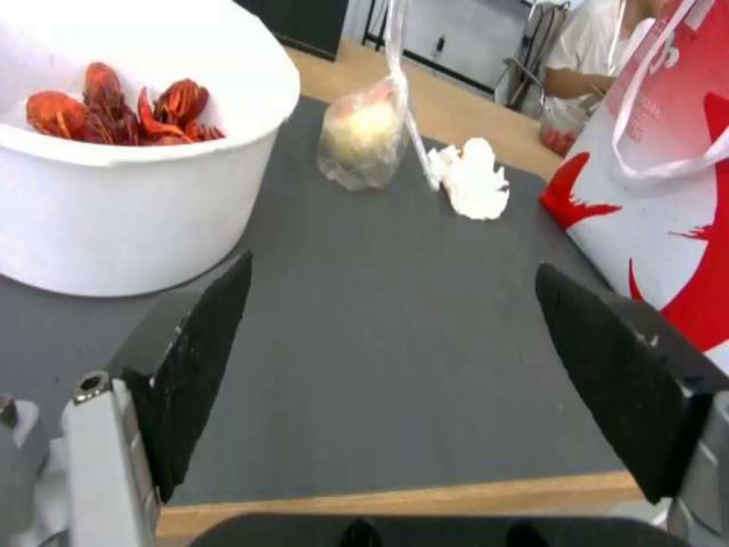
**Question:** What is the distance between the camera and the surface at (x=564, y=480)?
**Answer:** ~264 mm

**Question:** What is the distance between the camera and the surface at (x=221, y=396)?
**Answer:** ~211 mm

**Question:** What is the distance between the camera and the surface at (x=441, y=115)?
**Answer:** ~657 mm

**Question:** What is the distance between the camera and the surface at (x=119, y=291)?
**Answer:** ~218 mm

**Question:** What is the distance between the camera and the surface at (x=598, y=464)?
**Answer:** ~285 mm

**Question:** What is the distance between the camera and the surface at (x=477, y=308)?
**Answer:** ~345 mm

